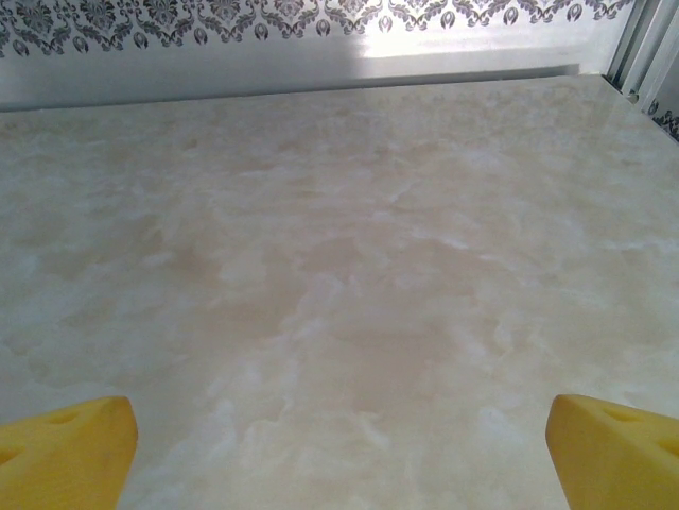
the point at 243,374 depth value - 193 millimetres
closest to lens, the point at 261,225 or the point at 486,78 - The point at 261,225
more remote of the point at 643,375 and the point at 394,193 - The point at 394,193
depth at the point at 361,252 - 243 millimetres
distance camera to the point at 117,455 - 87 millimetres
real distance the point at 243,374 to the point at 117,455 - 106 millimetres
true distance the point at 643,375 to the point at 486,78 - 346 millimetres
